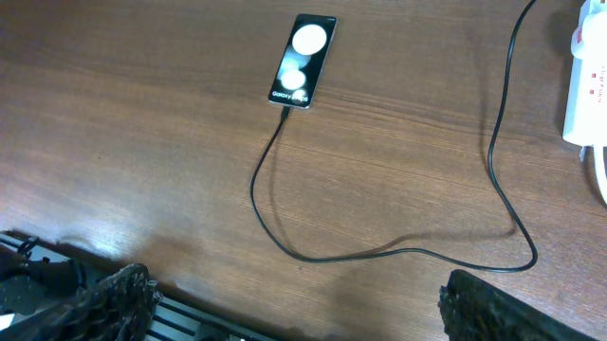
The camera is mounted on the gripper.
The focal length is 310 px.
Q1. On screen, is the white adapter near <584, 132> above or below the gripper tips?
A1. Above.

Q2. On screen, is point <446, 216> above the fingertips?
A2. Yes.

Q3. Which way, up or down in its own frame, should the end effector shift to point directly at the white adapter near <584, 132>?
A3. Down.

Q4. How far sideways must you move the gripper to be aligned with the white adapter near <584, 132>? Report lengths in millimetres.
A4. 337mm right.

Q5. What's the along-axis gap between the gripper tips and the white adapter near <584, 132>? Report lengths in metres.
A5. 0.280m.

